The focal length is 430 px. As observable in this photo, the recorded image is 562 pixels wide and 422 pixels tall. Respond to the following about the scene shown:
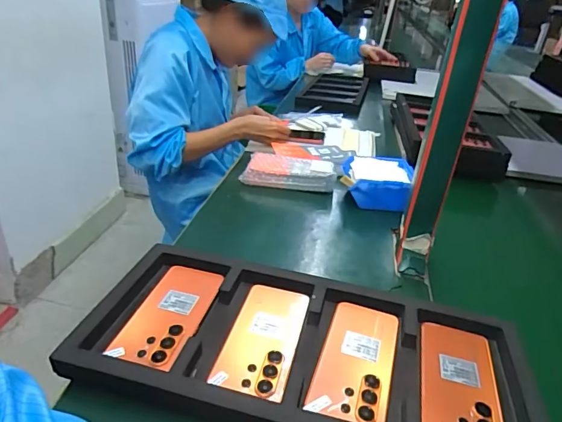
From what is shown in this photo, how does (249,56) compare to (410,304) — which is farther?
(249,56)

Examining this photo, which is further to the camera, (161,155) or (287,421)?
(161,155)

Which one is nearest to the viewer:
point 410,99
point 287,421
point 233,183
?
point 287,421

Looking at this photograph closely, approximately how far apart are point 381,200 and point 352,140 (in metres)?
0.435

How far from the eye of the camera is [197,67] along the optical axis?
100.2cm

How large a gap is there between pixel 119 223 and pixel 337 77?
48.21 inches

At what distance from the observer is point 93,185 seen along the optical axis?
6.358 ft

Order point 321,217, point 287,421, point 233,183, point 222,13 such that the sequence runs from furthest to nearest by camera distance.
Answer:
1. point 222,13
2. point 233,183
3. point 321,217
4. point 287,421

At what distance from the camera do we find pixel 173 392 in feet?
1.320

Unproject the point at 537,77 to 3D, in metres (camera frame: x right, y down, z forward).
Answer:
(1.245, -0.648, 2.075)

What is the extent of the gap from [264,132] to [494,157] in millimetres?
529

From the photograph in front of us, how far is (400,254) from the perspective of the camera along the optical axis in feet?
2.124

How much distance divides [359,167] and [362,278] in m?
0.324

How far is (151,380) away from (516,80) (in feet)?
6.768

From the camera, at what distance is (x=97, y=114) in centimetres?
191.2

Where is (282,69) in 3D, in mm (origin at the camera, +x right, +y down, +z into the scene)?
(7, -647, 1948)

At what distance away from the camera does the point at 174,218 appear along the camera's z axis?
112.9 centimetres

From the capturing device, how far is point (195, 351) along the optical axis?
44.9 centimetres

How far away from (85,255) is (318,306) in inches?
61.53

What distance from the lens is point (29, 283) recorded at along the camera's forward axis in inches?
60.23

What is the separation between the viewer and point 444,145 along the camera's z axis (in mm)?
599

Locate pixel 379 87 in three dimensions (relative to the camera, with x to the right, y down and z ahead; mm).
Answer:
(413, -516, 1791)
